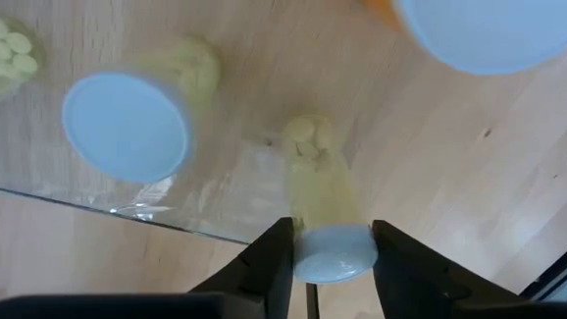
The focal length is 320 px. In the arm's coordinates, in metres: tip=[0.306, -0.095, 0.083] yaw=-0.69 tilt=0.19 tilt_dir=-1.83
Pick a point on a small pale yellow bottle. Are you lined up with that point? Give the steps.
Small pale yellow bottle: at (324, 212)
Spot straight below the gripper: (336, 235)
Error right in the image ≈ -0.005 m
Error up in the image ≈ 0.013 m
Image right, in the arm's axes = (cos(yaw), sin(yaw)) = (cos(-0.69), sin(-0.69)) = (0.771, -0.637)
Image up, in the arm's axes = (-sin(yaw), cos(yaw)) = (0.637, 0.771)
Move = error right × image right + error up × image up = -0.005 × (0.771, -0.637) + 0.013 × (0.637, 0.771) = (0.004, 0.013) m
Goal = tip + move = (0.306, -0.095) + (0.004, 0.013) = (0.310, -0.082) m
Length of the move = √(0.004² + 0.013²) = 0.014 m
Lined up (within 0.02 m)? 0.014 < 0.02, so yes
